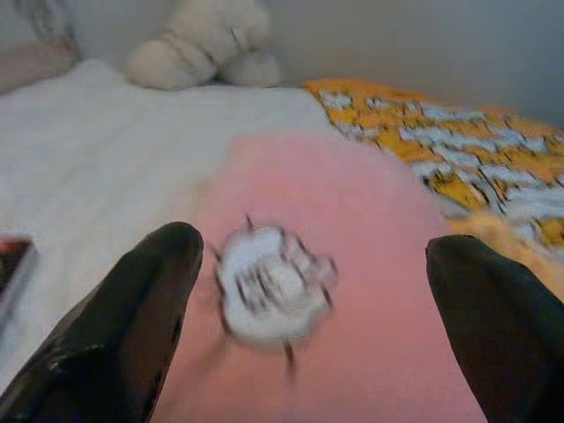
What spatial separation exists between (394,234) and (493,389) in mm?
203

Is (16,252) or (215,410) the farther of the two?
(16,252)

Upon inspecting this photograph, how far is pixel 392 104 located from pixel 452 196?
0.577m

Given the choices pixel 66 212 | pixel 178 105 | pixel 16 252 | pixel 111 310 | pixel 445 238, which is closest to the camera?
pixel 111 310

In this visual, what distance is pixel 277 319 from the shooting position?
20.7 centimetres

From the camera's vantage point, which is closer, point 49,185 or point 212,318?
point 212,318

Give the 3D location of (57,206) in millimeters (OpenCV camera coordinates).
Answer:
(-289, -10, 460)

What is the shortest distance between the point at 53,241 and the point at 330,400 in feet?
1.172

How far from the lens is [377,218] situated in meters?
0.283

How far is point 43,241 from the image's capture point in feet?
1.310

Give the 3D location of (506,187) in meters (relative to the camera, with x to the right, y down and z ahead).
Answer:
(0.396, -0.049, 0.644)

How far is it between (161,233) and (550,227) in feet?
1.906

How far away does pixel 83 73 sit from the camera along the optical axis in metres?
1.025

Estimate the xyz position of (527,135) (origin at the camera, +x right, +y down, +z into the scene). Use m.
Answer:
(0.653, -0.214, 0.968)

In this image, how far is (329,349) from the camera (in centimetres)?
20.2

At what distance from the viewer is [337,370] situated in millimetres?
197

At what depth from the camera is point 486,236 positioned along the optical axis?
14.52 inches

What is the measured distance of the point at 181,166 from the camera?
23.62 inches

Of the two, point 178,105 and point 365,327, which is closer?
point 365,327

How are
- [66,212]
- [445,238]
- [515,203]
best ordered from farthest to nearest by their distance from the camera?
[515,203] > [66,212] > [445,238]

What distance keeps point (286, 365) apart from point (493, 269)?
0.473 ft

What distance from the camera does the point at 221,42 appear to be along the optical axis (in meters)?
1.006

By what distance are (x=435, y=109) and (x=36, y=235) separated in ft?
3.490
